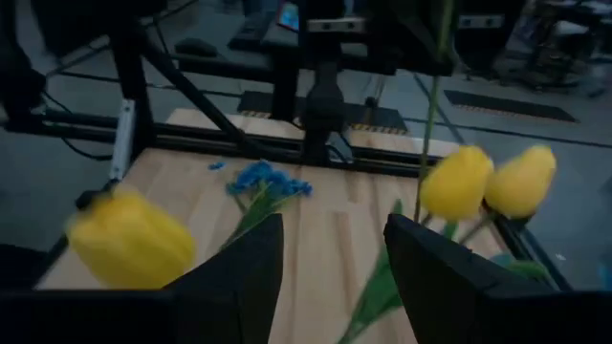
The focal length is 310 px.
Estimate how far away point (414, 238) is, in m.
0.084
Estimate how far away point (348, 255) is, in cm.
49.5
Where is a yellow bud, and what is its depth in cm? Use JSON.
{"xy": [453, 185], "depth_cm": 17.3}
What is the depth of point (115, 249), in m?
0.108
